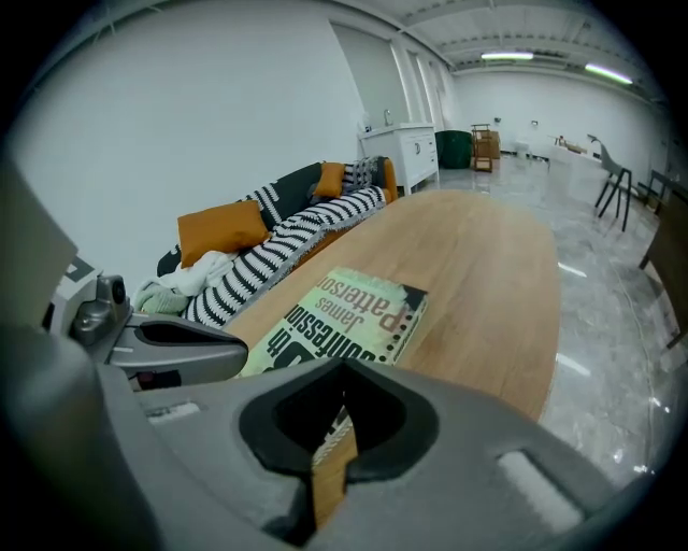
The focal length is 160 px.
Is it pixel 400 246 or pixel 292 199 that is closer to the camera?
pixel 400 246

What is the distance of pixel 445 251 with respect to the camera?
0.944ft

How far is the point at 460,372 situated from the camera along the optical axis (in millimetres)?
144

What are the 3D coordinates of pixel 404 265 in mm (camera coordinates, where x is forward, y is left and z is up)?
(295, -108, 24)

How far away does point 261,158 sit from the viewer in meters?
0.97

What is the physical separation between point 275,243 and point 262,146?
2.791 ft

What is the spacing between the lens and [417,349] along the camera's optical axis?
182 millimetres

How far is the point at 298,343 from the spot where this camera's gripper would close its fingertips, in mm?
115

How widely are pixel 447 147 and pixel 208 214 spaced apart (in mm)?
3345

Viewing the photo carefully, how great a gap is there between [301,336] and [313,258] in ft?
0.81

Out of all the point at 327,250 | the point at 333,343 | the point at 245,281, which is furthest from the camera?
the point at 245,281

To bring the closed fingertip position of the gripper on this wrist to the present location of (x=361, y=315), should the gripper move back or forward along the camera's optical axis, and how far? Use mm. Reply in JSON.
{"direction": "forward", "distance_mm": 98}

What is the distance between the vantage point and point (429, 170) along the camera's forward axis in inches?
66.23

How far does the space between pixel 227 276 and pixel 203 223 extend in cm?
37.4

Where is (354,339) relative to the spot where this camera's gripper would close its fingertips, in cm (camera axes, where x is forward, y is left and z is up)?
(7.6, -1.5, -1.9)

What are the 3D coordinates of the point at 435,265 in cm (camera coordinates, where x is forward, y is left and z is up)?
(27.0, -15.9, 2.3)

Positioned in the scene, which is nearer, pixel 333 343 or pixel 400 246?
pixel 333 343

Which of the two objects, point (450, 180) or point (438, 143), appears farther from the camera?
point (438, 143)

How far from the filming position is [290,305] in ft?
1.02

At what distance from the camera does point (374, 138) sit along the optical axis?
4.320 ft

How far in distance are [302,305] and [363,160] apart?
3.823ft

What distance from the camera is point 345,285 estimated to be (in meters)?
0.25

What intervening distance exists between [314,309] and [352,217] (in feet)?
2.41

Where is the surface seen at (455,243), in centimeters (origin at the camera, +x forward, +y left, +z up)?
(29.4, -22.1, 7.0)

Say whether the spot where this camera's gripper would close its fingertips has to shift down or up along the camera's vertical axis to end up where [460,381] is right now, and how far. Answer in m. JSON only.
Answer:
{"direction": "down", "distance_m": 0.060}

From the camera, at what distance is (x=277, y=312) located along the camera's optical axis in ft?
1.00

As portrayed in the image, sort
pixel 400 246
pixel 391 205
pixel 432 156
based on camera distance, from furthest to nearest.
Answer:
pixel 432 156, pixel 391 205, pixel 400 246
